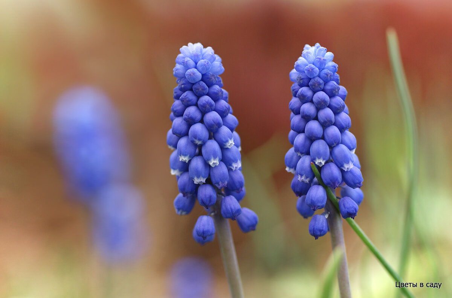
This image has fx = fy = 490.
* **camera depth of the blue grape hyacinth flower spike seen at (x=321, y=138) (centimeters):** 11.2
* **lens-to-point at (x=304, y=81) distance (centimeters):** 11.0
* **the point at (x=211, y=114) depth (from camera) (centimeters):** 11.5
